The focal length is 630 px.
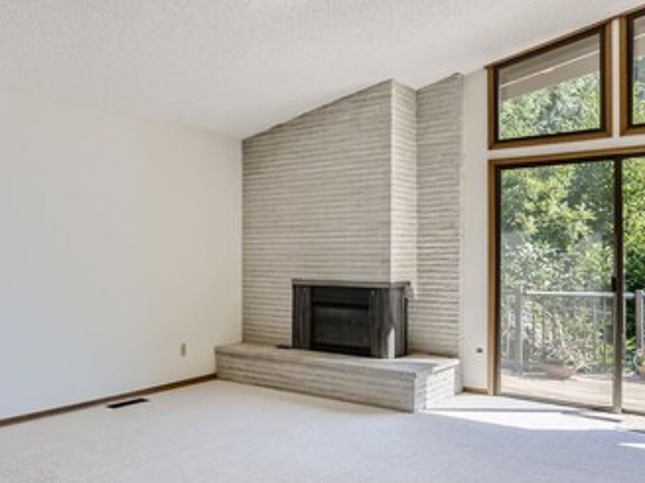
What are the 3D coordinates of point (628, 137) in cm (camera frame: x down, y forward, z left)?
(-78, 536, -227)

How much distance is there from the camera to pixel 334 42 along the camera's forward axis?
481cm

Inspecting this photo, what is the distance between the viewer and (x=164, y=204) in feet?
18.7

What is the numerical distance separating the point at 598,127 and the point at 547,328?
1.66 m

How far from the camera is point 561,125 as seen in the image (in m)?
5.65

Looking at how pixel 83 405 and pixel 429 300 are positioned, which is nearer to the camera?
pixel 83 405

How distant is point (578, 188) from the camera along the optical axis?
5563 mm

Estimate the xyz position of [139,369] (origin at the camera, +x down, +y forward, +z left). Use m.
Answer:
(1.14, 5.41, 1.63)

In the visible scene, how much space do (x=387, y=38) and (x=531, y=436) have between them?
3001 mm

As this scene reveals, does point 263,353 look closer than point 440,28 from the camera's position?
No

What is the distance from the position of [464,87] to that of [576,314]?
217cm

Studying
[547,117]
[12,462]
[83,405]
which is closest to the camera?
[12,462]

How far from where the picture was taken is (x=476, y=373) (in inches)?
232

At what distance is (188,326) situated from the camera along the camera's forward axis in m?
5.93

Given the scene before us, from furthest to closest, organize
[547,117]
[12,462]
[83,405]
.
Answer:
[547,117]
[83,405]
[12,462]

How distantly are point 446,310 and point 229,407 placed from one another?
2185 mm

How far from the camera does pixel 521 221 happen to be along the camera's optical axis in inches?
228

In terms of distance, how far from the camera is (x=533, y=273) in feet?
18.9

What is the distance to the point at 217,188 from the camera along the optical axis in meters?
6.35

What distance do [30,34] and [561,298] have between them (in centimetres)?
452

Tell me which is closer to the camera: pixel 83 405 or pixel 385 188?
pixel 83 405

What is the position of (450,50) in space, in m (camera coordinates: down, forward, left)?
(-1.51, 5.38, -0.98)

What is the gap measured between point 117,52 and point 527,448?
374cm
